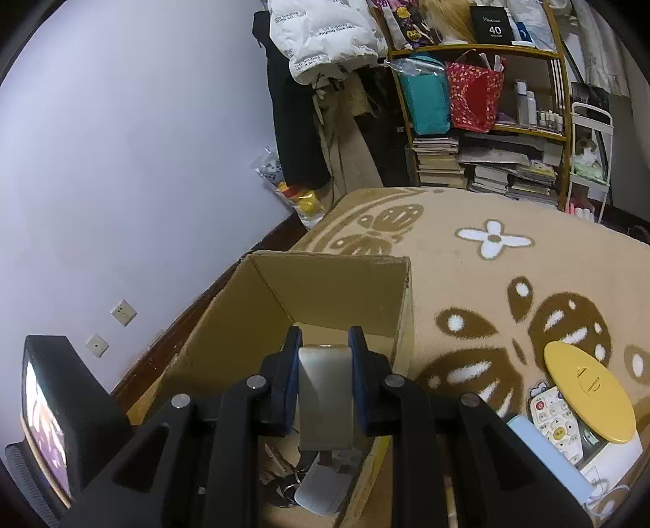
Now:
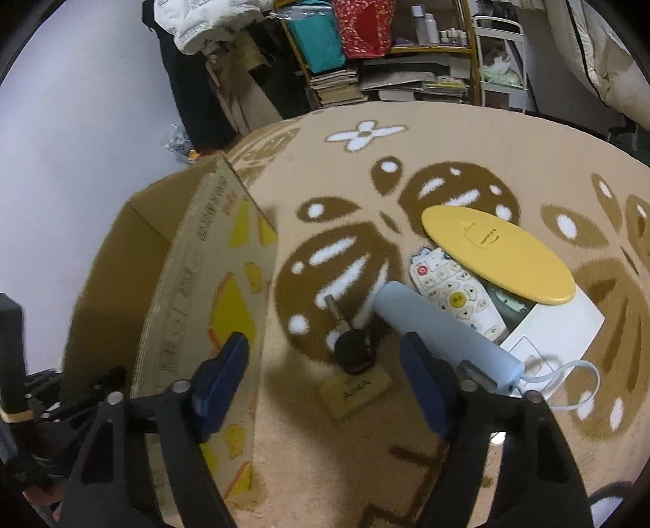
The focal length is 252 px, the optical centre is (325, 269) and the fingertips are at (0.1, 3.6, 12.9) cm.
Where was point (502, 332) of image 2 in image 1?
[580, 459]
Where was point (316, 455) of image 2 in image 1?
out of view
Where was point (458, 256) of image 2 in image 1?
[569, 399]
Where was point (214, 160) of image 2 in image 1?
[406, 270]
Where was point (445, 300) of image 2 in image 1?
[551, 433]
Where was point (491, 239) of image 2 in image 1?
[595, 387]
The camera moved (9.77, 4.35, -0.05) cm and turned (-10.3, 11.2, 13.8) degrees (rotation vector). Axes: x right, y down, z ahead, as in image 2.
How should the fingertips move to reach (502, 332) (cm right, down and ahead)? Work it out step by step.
Match in image 1: (580, 459)
Lens distortion: too large to triangulate
Depth by eye ≈ 12.7 cm
Right of the camera ≈ 11.3 cm
Down from the camera ≈ 4.0 cm
From the fingertips = (right, down, depth) - fingertips = (11.3, 4.0, 12.7) - (0.1, 3.6, 12.9) = (11.2, 0.4, -0.2) cm
Would the fingertips close on that exact spot? no
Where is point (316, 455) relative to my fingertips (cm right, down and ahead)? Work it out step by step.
Match in image 1: out of view, so can't triangulate
Depth by eye ≈ 13.9 cm
Right of the camera ≈ -0.6 cm
Down from the camera ≈ 12.9 cm
From the fingertips = (right, down, depth) - fingertips = (-0.6, 12.9, 13.9) - (0.1, 3.6, 12.9) = (-0.7, 9.3, 1.0) cm
Would the fingertips close on that exact spot? no
